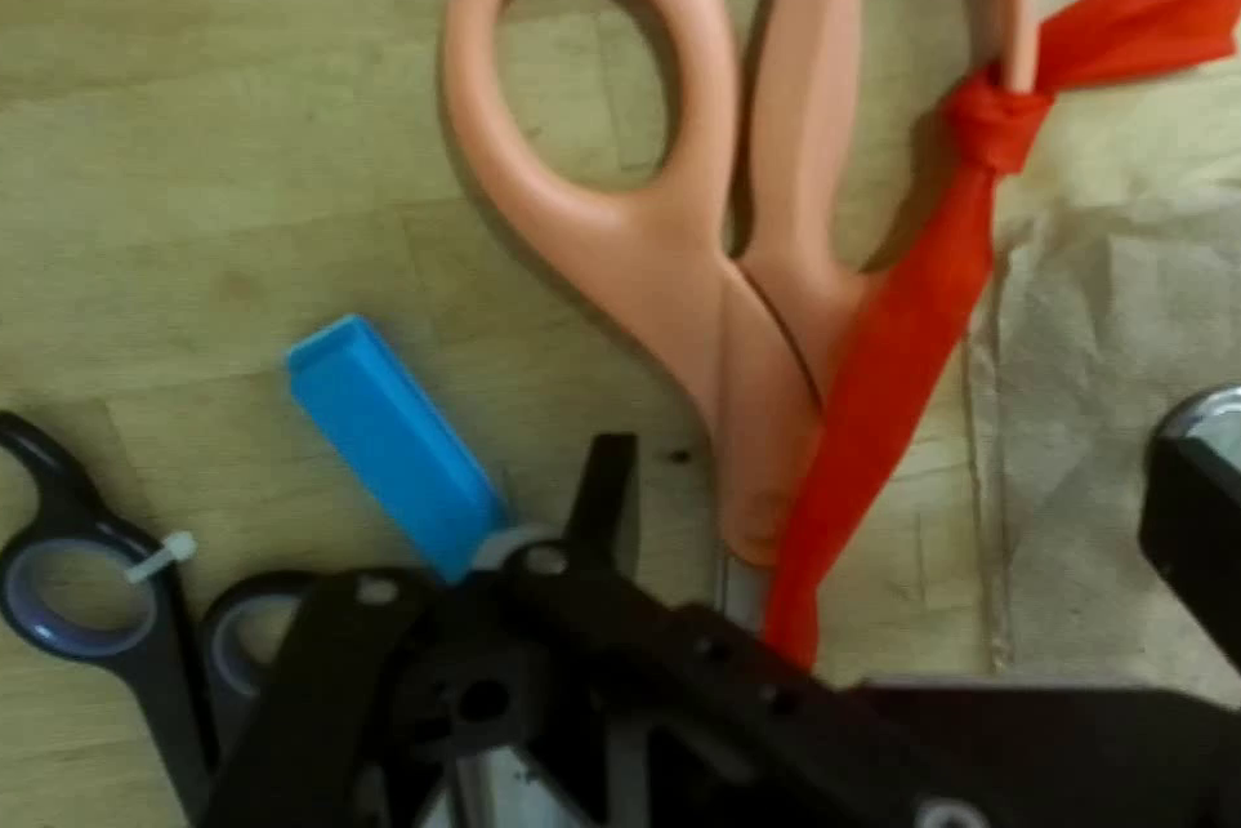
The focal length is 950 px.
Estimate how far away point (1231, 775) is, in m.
0.073
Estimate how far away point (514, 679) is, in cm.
11.4
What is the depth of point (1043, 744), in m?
0.088
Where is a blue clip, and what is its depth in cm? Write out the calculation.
Pixel: (374, 413)
Endpoints: (360, 476), (439, 414)
Apparent span = √((439 − 360)² + (476 − 414)²) = 100 px
Real span ≈ 1.6 cm
Depth = focal length × real span ÷ apparent span = 950 × 1.6 ÷ 100 = 15.2 cm
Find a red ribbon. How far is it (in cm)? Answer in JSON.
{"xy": [1147, 26], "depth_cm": 13.9}
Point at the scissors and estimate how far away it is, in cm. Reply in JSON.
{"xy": [191, 671], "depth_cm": 17.1}
